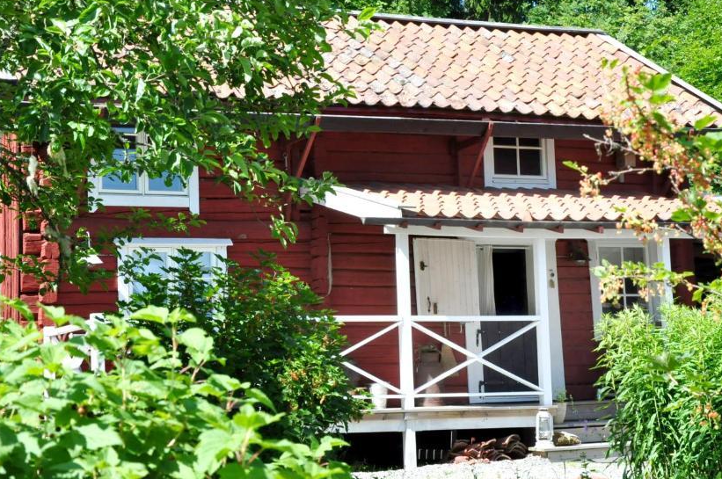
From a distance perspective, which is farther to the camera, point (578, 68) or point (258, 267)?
point (578, 68)

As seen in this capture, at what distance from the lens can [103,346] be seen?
2.70 m

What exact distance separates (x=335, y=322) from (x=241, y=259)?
550 cm

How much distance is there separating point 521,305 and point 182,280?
28.6 ft

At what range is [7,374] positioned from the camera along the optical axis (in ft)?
8.22

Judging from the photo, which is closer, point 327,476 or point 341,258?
point 327,476

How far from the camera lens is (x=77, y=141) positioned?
612 cm

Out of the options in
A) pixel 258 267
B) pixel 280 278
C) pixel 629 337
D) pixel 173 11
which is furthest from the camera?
pixel 258 267

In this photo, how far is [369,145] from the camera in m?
13.6

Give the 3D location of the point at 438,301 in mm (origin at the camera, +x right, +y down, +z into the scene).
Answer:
(1076, 868, 13635)

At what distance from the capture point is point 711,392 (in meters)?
7.80

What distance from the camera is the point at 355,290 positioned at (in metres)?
13.3

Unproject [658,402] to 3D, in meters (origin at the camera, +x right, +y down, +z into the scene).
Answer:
(2.53, 1.39, 8.39)

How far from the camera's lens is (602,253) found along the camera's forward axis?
1490cm

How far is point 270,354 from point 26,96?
237 cm

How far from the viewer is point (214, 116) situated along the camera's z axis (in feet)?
19.4

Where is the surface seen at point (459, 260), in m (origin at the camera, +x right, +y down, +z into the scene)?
(1.38, 0.30, 13.73)

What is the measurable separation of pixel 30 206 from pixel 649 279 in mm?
5217

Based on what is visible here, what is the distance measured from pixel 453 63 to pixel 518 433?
563 cm

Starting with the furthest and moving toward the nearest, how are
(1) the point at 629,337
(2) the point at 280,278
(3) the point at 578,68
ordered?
(3) the point at 578,68
(1) the point at 629,337
(2) the point at 280,278

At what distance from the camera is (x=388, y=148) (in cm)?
1373

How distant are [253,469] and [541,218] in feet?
33.7

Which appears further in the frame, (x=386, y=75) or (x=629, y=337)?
(x=386, y=75)
